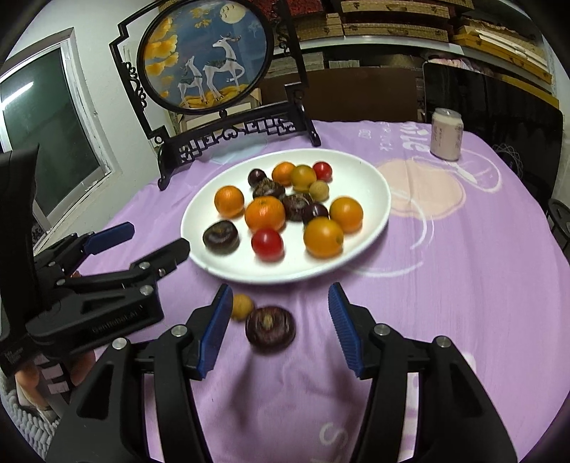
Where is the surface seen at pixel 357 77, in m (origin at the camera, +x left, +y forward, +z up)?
(-0.364, 0.814, 0.747)

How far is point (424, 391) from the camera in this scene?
5.1 centimetres

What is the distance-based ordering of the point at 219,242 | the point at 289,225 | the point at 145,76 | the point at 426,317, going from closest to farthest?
the point at 426,317 < the point at 219,242 < the point at 289,225 < the point at 145,76

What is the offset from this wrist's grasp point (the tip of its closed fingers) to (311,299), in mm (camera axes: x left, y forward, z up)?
(-25, 56, -22)

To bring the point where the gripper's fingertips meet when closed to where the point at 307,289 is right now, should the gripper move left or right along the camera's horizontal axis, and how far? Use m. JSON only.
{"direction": "right", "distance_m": 0.022}

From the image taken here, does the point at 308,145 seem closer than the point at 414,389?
No

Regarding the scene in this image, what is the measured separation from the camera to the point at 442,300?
0.146m

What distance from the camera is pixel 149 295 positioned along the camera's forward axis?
0.090 meters

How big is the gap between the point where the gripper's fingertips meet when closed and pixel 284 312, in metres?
0.043

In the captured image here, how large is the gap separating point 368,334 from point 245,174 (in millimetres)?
314

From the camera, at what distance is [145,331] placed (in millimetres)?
186

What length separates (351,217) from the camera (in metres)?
0.206

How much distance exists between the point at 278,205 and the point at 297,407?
0.633 feet

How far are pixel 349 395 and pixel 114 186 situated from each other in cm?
143.7

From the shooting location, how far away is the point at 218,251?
0.745ft

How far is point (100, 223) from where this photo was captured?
94.9cm

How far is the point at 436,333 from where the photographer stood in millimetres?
128

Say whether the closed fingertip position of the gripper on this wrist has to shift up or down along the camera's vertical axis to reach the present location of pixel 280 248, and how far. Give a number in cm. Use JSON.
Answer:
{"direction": "up", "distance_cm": 2.2}

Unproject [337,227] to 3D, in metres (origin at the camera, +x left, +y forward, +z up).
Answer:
(-0.049, 0.189, 0.004)

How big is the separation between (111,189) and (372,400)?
1.442 metres

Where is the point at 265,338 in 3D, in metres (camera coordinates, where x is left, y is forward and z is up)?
(0.013, 0.151, -0.079)

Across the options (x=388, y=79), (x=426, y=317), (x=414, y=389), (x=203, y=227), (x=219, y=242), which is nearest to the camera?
(x=414, y=389)

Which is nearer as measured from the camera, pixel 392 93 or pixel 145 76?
pixel 145 76

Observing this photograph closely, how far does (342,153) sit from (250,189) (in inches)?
5.96

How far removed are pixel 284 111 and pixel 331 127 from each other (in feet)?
0.422

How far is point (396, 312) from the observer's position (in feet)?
0.510
